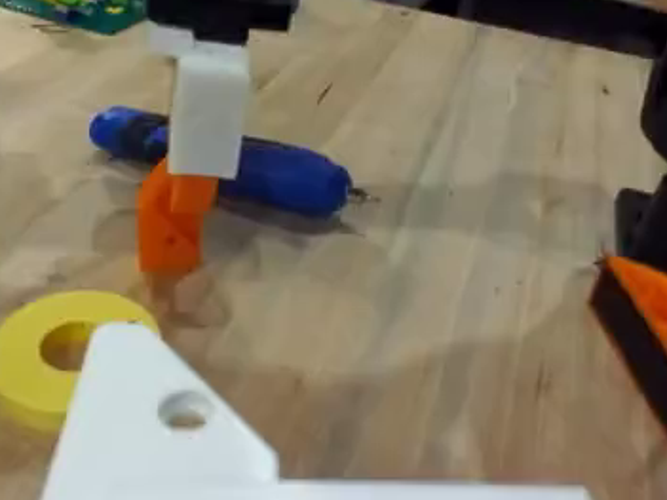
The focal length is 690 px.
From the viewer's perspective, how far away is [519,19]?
1.860 metres

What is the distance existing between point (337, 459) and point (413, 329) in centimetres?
11.1

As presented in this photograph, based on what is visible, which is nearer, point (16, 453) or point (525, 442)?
point (16, 453)

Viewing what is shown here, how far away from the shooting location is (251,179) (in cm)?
49.1

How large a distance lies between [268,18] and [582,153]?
1.398 feet

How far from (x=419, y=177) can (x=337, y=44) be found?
29.6 centimetres

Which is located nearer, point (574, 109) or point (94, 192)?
point (94, 192)

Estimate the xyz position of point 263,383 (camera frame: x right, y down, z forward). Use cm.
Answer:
(-3.8, 7.2, 37.3)

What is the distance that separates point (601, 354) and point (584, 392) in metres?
0.040

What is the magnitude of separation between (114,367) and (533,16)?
1.904 m

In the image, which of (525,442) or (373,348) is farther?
(373,348)

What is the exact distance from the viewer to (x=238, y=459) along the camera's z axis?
12.0 cm

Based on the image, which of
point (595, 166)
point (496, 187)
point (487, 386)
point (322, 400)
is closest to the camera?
point (322, 400)

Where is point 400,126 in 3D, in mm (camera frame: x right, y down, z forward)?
(61, -115, 652)

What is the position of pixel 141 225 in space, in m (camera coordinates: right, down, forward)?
(-0.117, -0.015, 0.412)

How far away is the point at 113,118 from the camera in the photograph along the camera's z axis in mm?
516

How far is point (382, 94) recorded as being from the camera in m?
0.704

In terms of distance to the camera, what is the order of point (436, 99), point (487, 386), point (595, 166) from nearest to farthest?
point (487, 386), point (595, 166), point (436, 99)

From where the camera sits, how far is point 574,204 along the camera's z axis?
1.896 feet

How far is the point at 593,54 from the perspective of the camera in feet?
2.929

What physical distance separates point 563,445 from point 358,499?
303 millimetres

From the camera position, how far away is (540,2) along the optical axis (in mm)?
1824

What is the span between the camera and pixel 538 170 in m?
0.619
